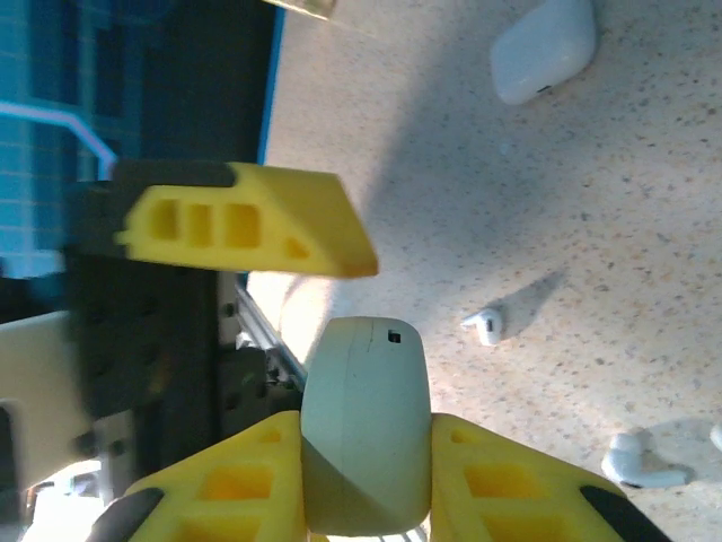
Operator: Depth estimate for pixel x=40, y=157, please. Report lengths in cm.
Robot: Approximately 58.6cm
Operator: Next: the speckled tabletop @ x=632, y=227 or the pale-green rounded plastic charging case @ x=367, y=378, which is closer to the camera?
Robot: The pale-green rounded plastic charging case
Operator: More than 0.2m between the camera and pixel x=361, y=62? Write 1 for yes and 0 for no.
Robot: 1
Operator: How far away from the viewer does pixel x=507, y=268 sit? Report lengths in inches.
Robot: Approximately 10.7in
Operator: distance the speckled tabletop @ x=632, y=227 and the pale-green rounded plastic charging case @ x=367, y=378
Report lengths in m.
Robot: Approximately 0.183m
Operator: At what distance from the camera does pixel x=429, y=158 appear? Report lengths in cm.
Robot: Approximately 33.9cm
